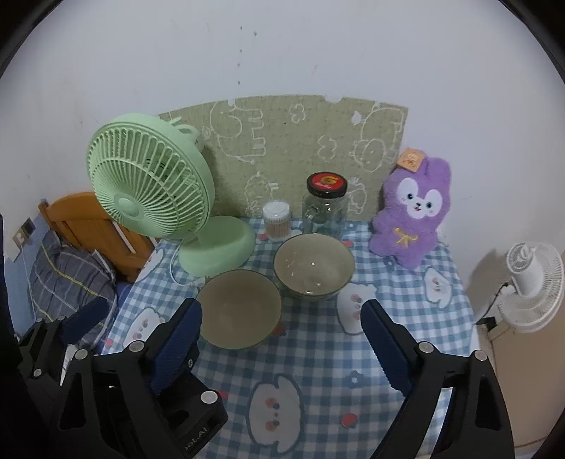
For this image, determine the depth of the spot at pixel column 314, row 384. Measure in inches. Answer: That's 10.2 inches.
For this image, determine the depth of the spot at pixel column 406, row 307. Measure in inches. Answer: That's 13.0 inches.
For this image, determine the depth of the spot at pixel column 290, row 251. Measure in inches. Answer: That's 14.4 inches.
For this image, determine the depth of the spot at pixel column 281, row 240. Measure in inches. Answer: That's 18.1 inches.
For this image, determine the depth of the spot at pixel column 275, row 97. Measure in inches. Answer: That's 12.6 inches.
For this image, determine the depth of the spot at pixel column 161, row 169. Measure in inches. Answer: That's 8.0 inches.
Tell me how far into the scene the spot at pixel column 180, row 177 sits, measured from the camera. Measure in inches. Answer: I'd say 8.6 inches.
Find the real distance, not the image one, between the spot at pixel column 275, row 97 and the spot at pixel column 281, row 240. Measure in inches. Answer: My estimate is 11.3 inches.
